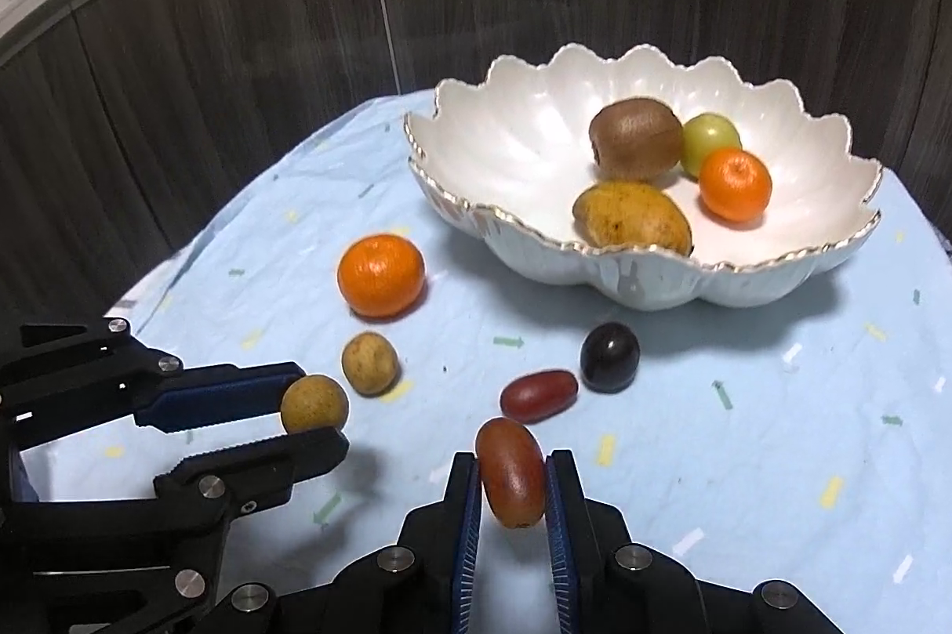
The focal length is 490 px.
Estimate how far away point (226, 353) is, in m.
0.237
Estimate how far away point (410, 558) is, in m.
0.079
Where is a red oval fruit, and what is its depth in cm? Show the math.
Pixel: (540, 395)
Endpoints: (500, 408), (577, 383)
Size in pixels = sqrt((577 - 500)^2 + (408 - 383)^2) = 81 px
True size ≈ 3.4 cm
Depth = focal length * true size / size in pixels = 490 * 3.4 / 81 = 20.6 cm
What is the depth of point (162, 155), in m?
0.494
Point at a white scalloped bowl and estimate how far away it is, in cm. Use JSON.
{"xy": [501, 158], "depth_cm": 32.4}
